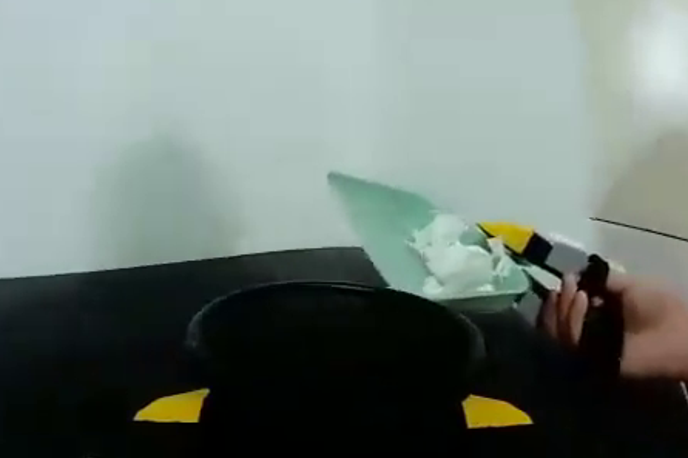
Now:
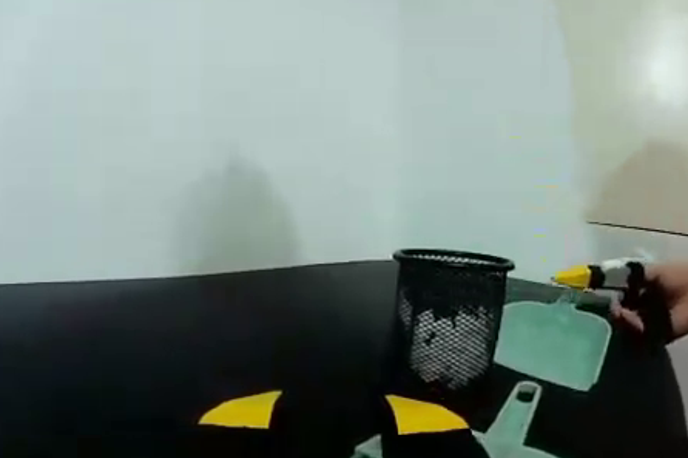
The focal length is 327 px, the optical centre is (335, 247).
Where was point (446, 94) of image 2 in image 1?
[430, 58]
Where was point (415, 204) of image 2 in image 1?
[388, 183]
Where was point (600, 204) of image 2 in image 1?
[608, 201]
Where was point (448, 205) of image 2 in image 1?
[425, 187]
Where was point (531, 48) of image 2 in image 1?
[535, 11]
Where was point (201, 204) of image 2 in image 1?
[123, 182]
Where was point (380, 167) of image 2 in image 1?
[348, 138]
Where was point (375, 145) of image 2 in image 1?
[343, 113]
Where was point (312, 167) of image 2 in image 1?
[261, 136]
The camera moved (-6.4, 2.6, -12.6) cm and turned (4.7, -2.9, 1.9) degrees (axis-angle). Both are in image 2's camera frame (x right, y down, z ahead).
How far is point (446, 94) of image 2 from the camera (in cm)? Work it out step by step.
In image 1: (430, 58)
Lens distortion: too large to triangulate
Depth ≈ 80.1 cm
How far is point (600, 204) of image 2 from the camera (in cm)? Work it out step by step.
In image 1: (608, 201)
Lens distortion: too large to triangulate
Depth ≈ 53.0 cm
